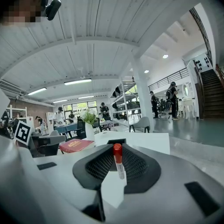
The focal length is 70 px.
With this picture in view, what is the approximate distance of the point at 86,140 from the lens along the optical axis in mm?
515

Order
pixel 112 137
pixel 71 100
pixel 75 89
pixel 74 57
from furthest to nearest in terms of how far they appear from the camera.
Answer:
1. pixel 71 100
2. pixel 75 89
3. pixel 74 57
4. pixel 112 137

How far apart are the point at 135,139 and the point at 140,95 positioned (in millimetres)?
1498

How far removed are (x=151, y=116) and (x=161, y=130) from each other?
594mm

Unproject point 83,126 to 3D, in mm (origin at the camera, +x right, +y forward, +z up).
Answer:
(-876, 1902, -438)

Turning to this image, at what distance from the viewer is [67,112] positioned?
4.35 metres

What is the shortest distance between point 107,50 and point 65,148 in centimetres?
244.5

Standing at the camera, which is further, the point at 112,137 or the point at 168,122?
the point at 168,122

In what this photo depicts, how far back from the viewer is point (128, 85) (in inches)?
82.99

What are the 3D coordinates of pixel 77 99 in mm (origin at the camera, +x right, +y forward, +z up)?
(-2477, 4427, 909)

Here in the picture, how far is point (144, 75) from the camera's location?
1665mm

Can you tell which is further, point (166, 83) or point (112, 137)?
point (166, 83)

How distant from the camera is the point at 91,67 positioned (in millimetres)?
2246

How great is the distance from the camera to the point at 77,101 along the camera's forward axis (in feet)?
14.51

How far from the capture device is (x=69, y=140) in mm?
1609

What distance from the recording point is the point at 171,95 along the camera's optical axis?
2.01 m

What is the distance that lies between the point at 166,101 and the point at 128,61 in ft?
7.26
